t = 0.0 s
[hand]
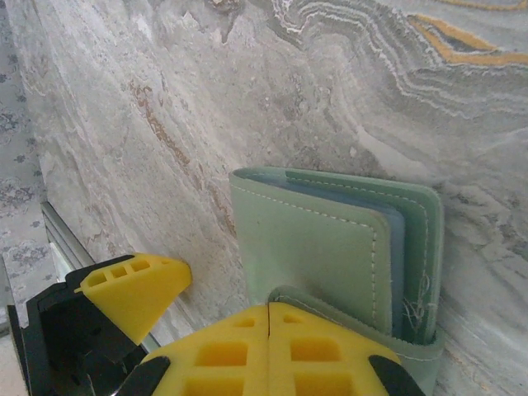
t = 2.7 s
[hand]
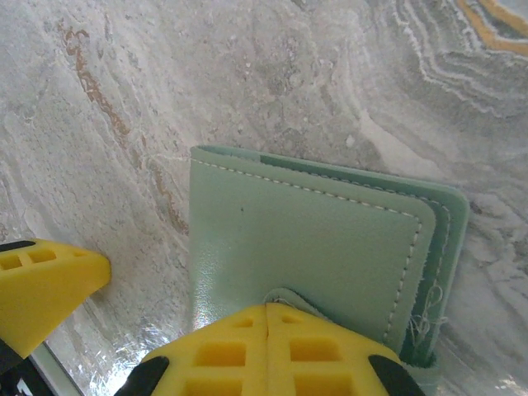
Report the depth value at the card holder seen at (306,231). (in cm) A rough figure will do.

8

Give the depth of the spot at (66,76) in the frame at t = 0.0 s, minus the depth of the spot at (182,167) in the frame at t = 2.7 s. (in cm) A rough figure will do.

18

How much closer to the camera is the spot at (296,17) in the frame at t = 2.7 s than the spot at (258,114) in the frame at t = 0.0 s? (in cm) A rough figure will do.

6

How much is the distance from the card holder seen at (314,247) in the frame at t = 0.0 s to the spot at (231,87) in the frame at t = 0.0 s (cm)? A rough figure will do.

8

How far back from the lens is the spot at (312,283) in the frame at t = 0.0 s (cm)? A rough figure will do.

9

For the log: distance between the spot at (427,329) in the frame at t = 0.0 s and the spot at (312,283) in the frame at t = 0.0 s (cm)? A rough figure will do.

3

